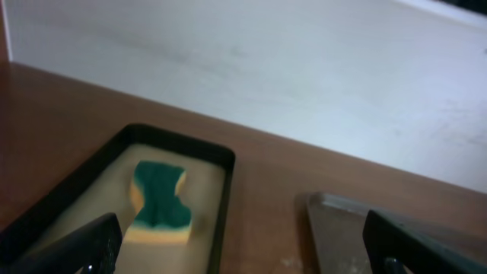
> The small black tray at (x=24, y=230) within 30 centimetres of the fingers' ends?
yes
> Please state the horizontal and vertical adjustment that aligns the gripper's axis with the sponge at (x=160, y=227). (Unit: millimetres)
left 90 millimetres; down 130 millimetres
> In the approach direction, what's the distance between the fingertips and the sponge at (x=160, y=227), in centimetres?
12.4 centimetres
